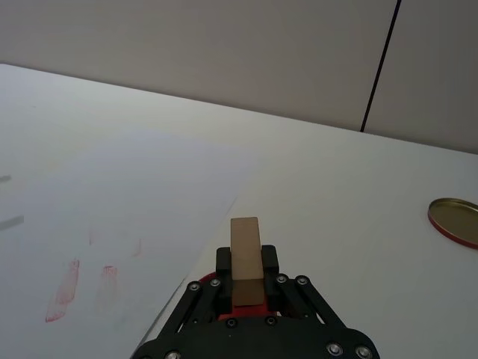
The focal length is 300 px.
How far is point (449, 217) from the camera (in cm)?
29.2
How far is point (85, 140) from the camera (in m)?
0.395
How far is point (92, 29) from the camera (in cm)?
51.4
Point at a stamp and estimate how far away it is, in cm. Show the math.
Location: (246, 258)
Opposite edges: (243, 218), (249, 305)
Size in pixels = sqrt((249 - 243)^2 + (305 - 218)^2) = 87 px
Real size ≈ 5.2 cm
Distance = focal length * real size / size in pixels = 300 * 5.2 / 87 = 17.9 cm
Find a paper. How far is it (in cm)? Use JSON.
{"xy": [127, 194], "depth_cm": 31.3}
